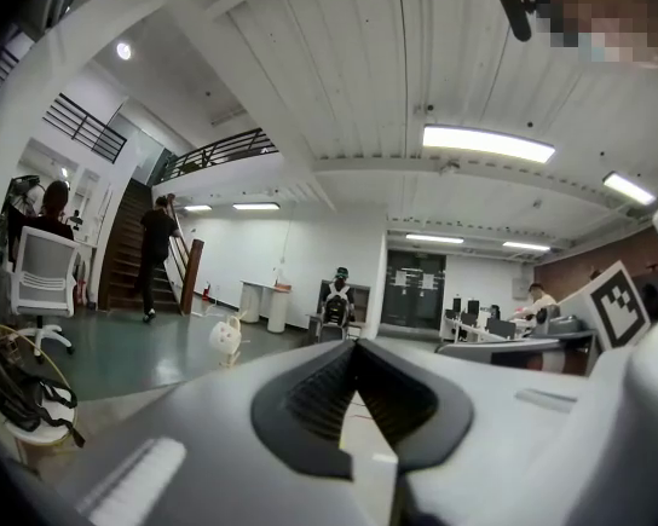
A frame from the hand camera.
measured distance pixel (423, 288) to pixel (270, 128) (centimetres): 512.4
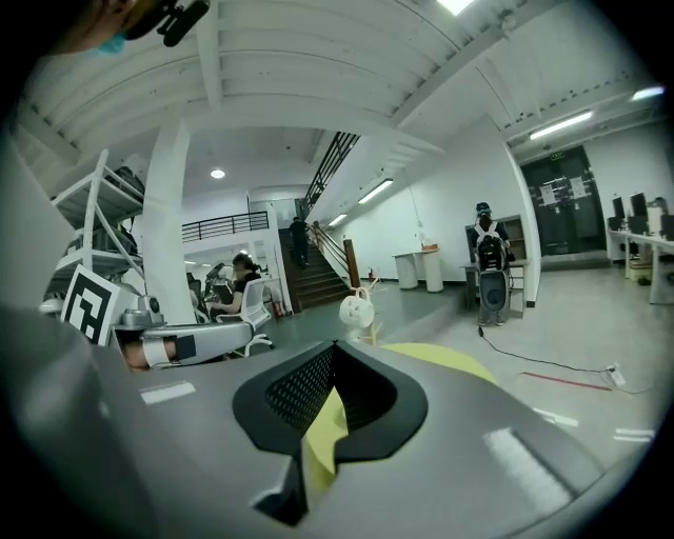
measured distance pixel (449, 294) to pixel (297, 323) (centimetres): 244.2
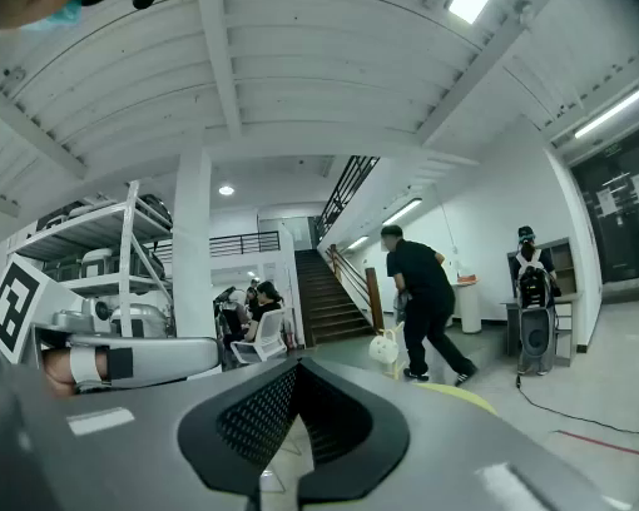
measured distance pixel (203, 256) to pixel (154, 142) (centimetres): 128.9
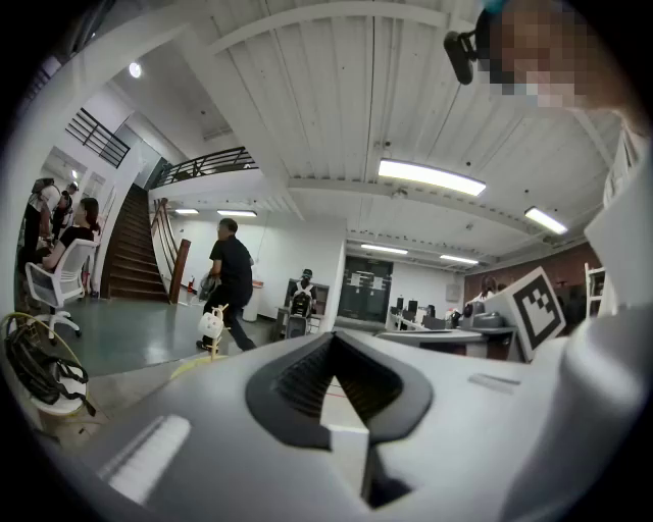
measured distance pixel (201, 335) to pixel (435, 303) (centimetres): 659.2
